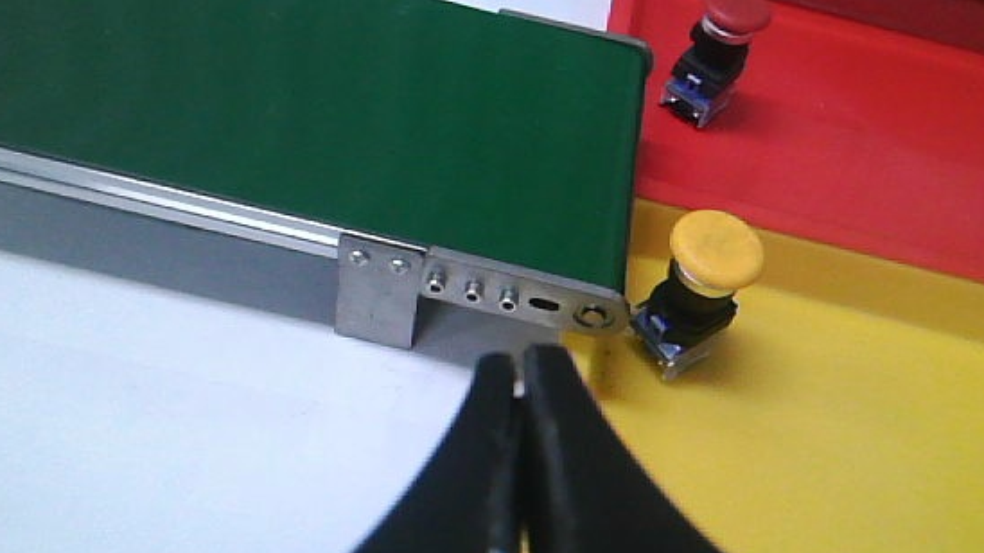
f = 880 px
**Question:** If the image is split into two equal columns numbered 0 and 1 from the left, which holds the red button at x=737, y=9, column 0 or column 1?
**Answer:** column 1

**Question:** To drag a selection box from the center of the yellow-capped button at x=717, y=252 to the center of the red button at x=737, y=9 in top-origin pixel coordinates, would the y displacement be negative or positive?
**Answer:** negative

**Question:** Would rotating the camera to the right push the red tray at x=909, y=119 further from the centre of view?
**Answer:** no

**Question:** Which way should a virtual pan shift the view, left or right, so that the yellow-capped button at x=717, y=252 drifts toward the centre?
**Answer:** right

